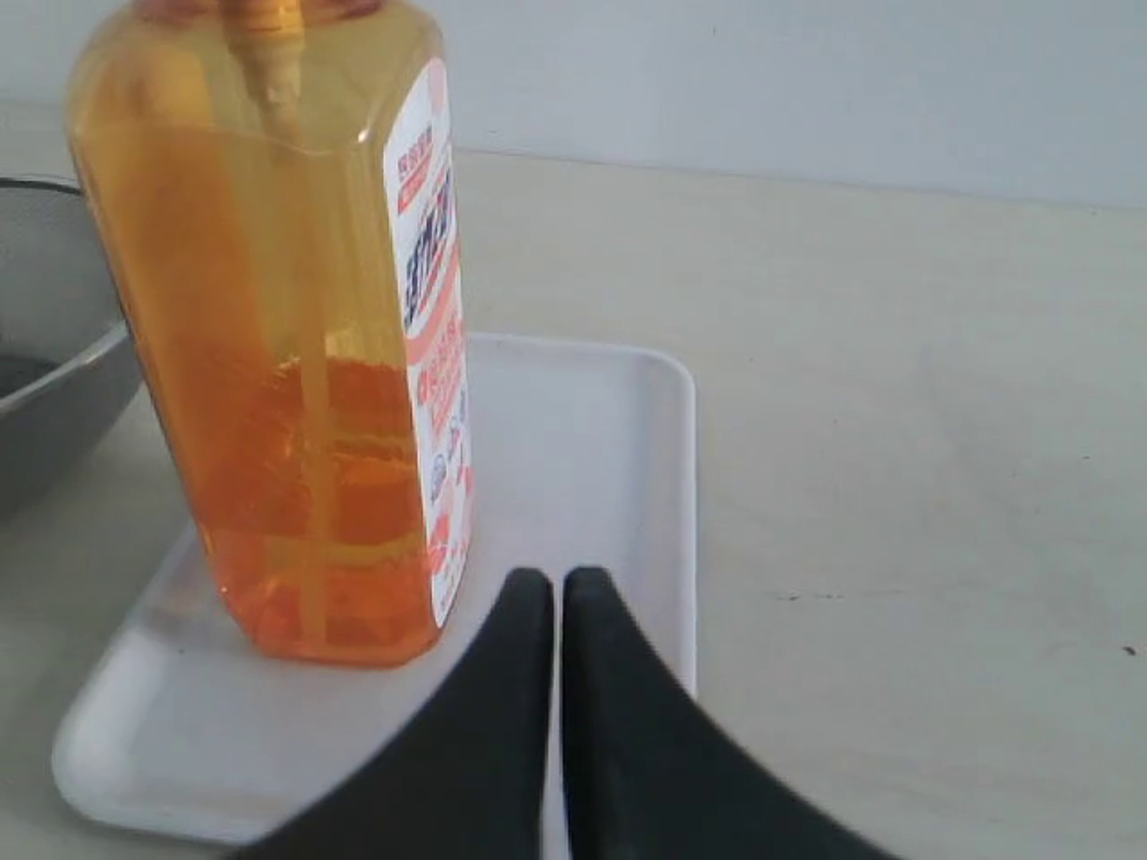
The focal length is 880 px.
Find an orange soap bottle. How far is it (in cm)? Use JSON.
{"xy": [260, 142], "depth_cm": 19.7}
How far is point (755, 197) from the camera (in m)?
0.652
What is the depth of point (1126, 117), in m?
0.607
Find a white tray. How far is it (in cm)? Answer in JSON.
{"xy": [192, 739], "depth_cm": 29.6}
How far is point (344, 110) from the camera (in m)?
0.200
